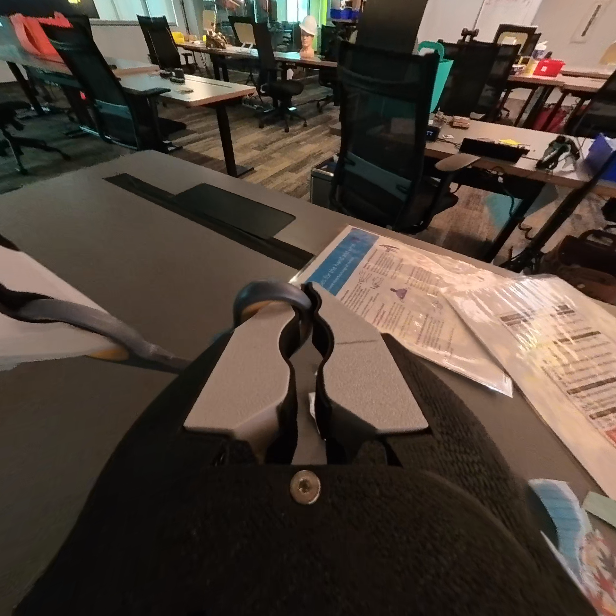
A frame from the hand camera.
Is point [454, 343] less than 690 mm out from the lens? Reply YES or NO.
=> YES
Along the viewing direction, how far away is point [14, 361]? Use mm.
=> 119
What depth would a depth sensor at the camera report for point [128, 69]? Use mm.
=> 2364
